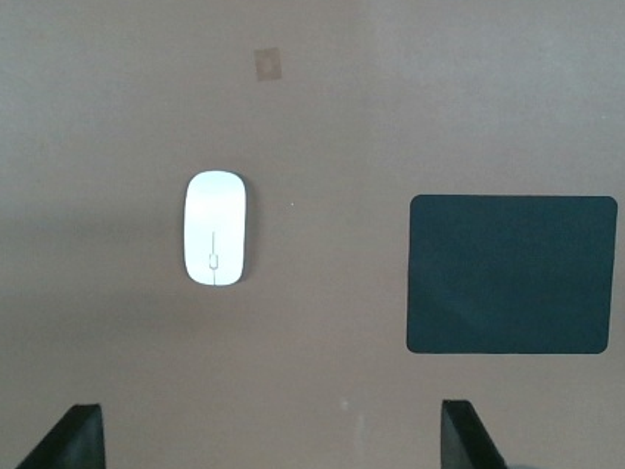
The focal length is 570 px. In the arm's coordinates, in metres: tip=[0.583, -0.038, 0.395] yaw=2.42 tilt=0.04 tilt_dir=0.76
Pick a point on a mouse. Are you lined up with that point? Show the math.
Mouse: at (215, 196)
Going straight down, the gripper lands at: (302, 210)
Offset right in the picture ≈ -0.083 m
Offset up in the picture ≈ 0.015 m
Picture right, in the arm's axes = (cos(yaw), sin(yaw)) = (cos(2.42), sin(2.42)) = (-0.751, 0.661)
Picture up, in the arm's axes = (-sin(yaw), cos(yaw)) = (-0.661, -0.751)
Move = offset right × picture right + offset up × picture up = -0.083 × (-0.751, 0.661) + 0.015 × (-0.661, -0.751) = (0.052, -0.066) m
New position = tip + move = (0.583, -0.038) + (0.052, -0.066) = (0.635, -0.104) m
Distance to move = √(0.052² + (-0.066)²) = 0.084 m
Lined up (within 0.02 m)? 0.084 ≥ 0.02, so no
